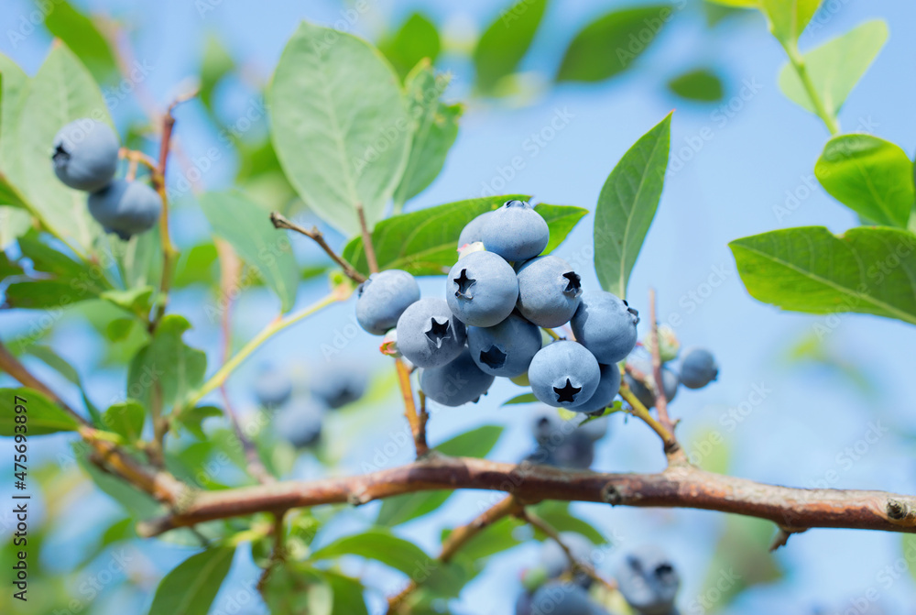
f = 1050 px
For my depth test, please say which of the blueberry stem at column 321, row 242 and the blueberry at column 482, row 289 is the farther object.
blueberry stem
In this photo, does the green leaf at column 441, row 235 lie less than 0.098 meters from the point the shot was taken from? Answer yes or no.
No
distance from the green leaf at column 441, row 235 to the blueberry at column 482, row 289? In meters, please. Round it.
0.05
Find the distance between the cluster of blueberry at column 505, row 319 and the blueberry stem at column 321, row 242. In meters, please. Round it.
0.04
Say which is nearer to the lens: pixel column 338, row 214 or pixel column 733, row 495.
pixel column 733, row 495
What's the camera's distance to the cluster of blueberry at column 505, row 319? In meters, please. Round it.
0.19
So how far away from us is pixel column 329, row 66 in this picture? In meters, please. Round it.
0.25
